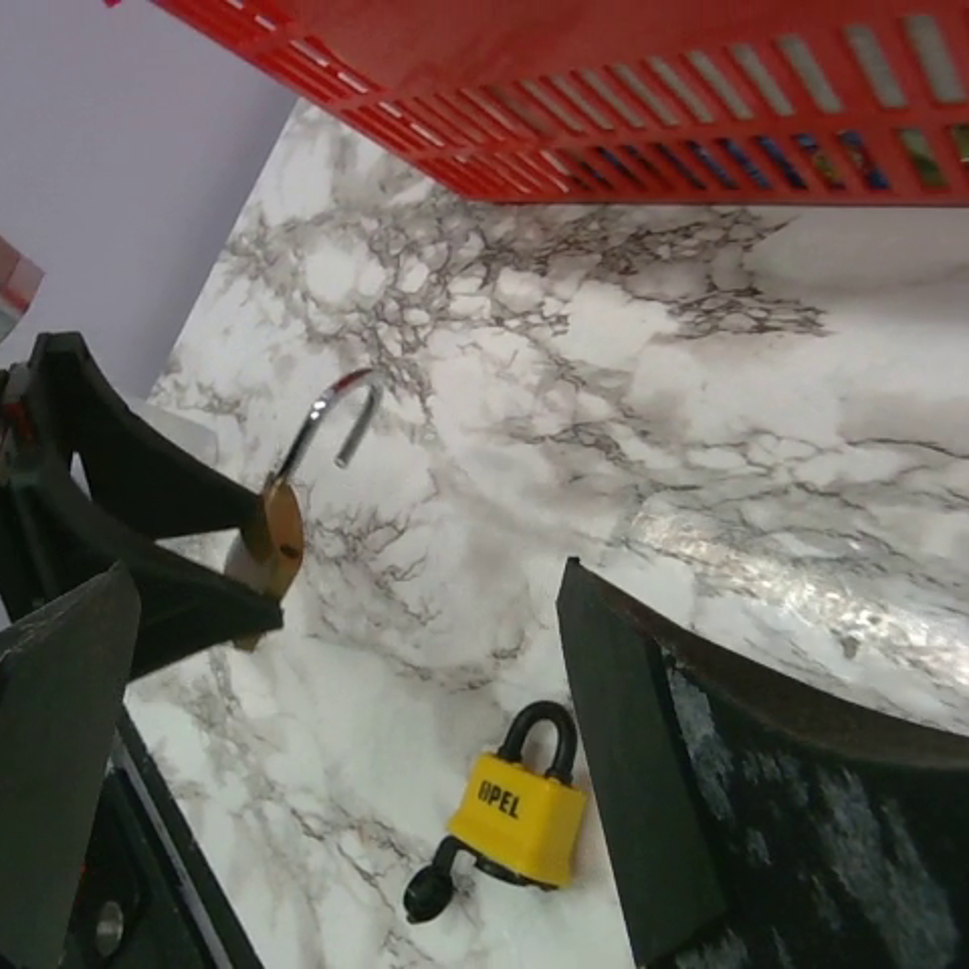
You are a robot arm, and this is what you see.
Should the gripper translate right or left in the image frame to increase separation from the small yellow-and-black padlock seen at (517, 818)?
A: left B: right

A

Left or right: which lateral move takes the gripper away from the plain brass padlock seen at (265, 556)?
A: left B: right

B

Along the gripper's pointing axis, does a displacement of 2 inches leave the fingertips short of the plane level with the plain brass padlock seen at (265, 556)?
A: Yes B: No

A

